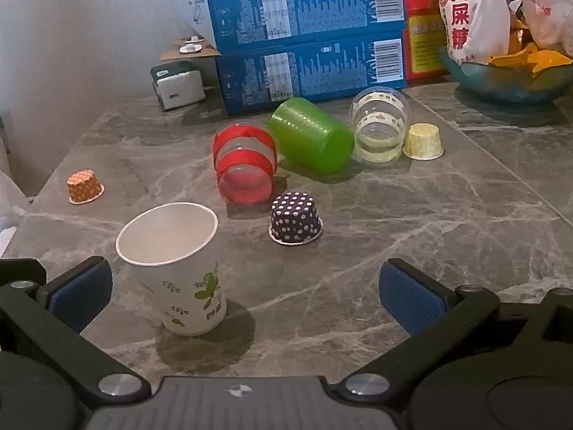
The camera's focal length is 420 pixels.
In standard pixel coordinates, does the green cup at (309, 137) have a smaller x-coordinate than the white patterned paper cup at (168, 244)?

no

If the white patterned paper cup at (168, 244) and the green cup at (309, 137) were packed in a box in reverse order from how the photo shows them, which side would the white patterned paper cup at (168, 244) be on, left or right?

right

